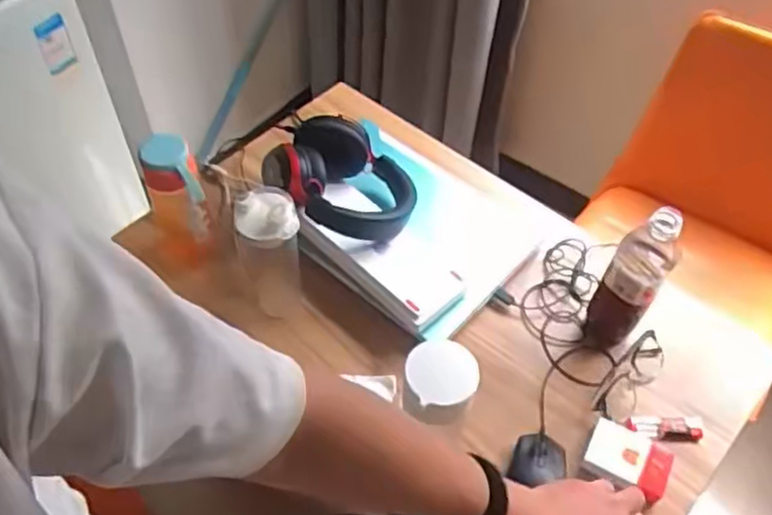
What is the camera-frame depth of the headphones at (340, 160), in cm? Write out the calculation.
Edges: (279, 127), (406, 224)
Physical size across the view ≈ 21.8 cm
Size in pixels = √((406 - 279)² + (224 - 127)²) = 160 px
Focal length ≈ 690 px
Depth = focal length × physical size / size in pixels = 690 × 21.8 / 160 = 94.0 cm
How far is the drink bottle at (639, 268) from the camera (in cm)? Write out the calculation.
Edges: (675, 209), (590, 346)
Physical size across the view ≈ 19.3 cm
Size in pixels = √((675 - 590)² + (346 - 209)²) = 161 px
Depth = focal length × physical size / size in pixels = 690 × 19.3 / 161 = 82.7 cm
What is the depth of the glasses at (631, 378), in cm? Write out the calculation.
Edges: (655, 332), (599, 415)
Physical size across the view ≈ 12.5 cm
Size in pixels = √((655 - 599)² + (415 - 332)²) = 100 px
Depth = focal length × physical size / size in pixels = 690 × 12.5 / 100 = 86.2 cm
